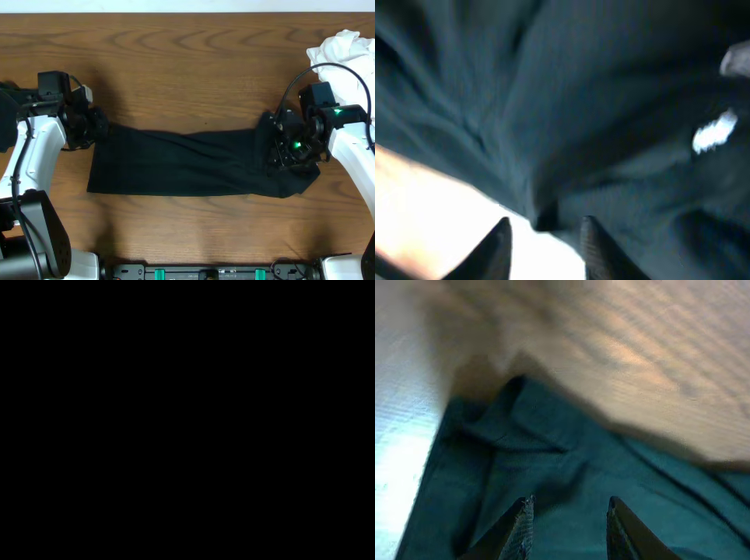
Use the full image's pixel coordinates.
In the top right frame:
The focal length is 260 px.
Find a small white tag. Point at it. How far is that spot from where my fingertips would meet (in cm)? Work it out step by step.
Where the fingertips would meet: pixel (547, 237), depth: about 9.5 cm
Small white tag: pixel (714, 131), depth: about 13.7 cm
Ahead = object depth - fingertip depth = 13.7 - 9.5 = 4.2 cm
Right of the fingertips: about 8.9 cm
Down from the fingertips: about -4.1 cm
Total distance = sqrt(ahead^2 + right^2 + down^2) = sqrt(4.2^2 + 8.9^2 + (-4.1)^2) = 10.7 cm
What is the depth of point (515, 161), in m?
0.19
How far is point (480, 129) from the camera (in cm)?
19.9
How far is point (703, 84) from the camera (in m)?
0.14
